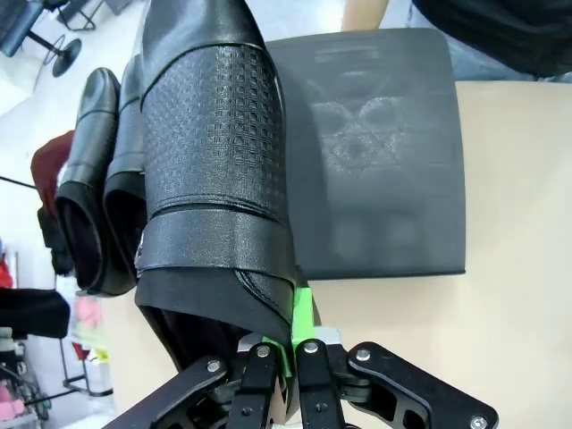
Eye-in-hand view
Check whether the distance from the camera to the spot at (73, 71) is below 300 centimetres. yes
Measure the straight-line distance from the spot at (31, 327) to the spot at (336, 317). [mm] 1309 millimetres
